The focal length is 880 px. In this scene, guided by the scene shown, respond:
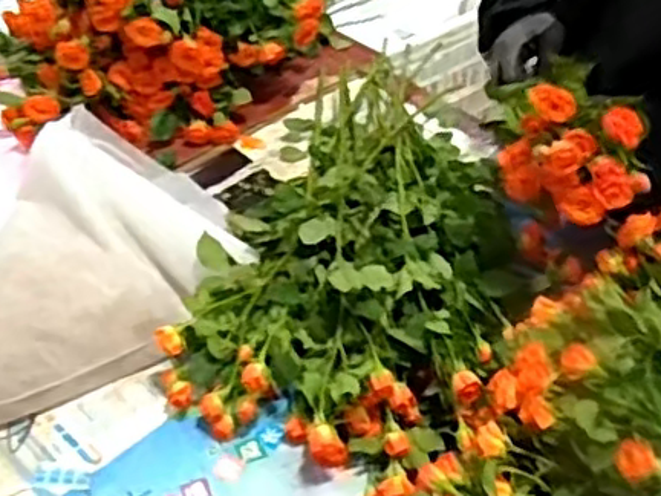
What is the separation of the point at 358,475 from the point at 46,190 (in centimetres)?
42.8

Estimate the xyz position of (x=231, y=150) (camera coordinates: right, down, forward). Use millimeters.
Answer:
(-119, -117, 1054)

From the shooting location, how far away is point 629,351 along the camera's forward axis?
26.50 inches

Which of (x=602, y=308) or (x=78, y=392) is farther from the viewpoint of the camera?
(x=78, y=392)

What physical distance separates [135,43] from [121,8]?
4.1 centimetres

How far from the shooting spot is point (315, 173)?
38.42 inches

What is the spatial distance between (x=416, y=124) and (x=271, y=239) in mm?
305

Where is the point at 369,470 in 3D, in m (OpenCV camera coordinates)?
(0.032, 0.186, 0.730)

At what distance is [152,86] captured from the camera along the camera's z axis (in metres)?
1.055

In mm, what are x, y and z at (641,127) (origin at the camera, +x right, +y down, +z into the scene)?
(240, -93, 679)

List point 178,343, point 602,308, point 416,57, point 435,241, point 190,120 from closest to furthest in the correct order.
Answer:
1. point 602,308
2. point 178,343
3. point 435,241
4. point 190,120
5. point 416,57

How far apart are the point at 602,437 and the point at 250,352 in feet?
1.015

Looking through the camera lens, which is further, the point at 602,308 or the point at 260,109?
the point at 260,109

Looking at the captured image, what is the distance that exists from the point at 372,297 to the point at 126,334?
0.227m

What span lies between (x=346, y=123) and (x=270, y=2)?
0.172 meters

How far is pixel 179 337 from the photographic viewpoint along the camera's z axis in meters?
0.764

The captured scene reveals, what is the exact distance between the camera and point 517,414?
659mm

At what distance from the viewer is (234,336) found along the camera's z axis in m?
0.787

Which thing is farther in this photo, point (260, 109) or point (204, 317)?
point (260, 109)

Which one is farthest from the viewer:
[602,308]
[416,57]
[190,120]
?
[416,57]

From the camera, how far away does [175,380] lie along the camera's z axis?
767mm

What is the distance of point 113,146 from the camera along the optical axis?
98.0 centimetres

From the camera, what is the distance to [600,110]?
27.40 inches
